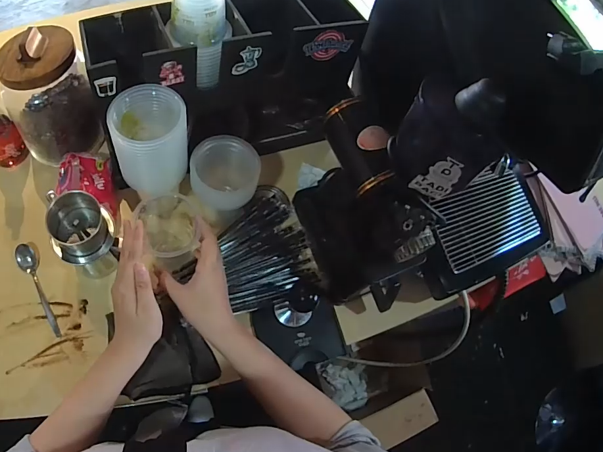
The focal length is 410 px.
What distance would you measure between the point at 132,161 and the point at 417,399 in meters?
1.212

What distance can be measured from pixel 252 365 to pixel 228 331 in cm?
5.0

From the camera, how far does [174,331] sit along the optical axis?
0.524 m

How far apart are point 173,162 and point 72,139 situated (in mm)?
219

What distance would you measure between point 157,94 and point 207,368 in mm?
365

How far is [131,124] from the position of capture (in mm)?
469

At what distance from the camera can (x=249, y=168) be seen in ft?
1.712

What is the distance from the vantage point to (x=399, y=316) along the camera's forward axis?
2.060 feet

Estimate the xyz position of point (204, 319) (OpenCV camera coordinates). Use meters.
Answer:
(-0.111, 0.112, 0.459)

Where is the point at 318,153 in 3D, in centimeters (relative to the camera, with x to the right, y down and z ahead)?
(3.2, -12.6, 70.7)

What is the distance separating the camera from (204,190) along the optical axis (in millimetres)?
520

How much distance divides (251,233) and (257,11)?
349 millimetres

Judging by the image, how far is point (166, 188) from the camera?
20.82 inches

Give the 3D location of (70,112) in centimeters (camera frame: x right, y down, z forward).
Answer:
(-35.8, -18.0, 54.2)

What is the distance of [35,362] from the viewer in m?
0.461

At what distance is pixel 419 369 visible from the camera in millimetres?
1320

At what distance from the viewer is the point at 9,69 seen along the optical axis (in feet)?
1.333

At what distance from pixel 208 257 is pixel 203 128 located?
0.290m
